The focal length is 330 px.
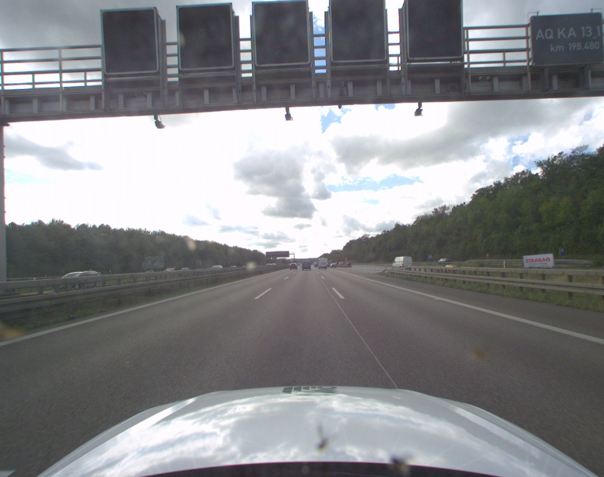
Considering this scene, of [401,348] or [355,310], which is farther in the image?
[355,310]

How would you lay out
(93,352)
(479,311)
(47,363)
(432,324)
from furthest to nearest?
(479,311) > (432,324) > (93,352) > (47,363)

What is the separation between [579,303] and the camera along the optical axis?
10250mm

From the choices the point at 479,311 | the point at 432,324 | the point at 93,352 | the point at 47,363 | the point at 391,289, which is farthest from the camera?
the point at 391,289

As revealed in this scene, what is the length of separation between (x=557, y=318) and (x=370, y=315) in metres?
4.71

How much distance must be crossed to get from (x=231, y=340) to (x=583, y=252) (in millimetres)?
67197

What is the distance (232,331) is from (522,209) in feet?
271

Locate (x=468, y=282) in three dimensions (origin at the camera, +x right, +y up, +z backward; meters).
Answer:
(9.74, -2.60, -19.25)

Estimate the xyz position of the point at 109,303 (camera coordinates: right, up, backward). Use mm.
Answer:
(-7574, -2544, -12993)

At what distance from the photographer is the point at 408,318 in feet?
29.0

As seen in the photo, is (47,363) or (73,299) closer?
(47,363)

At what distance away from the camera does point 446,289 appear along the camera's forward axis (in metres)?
17.6

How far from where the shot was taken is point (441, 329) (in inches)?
284

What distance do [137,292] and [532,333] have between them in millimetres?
14570

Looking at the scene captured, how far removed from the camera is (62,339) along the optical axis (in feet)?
22.7

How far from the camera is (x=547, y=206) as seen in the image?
66.0 m

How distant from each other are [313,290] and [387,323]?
10.4m

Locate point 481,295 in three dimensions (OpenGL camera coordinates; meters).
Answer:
(7.98, -2.52, -14.58)

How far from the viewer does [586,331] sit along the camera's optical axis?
6.73 metres

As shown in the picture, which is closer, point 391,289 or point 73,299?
point 73,299

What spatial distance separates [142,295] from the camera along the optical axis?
16.2 meters

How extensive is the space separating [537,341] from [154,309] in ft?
36.1

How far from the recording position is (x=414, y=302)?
487 inches
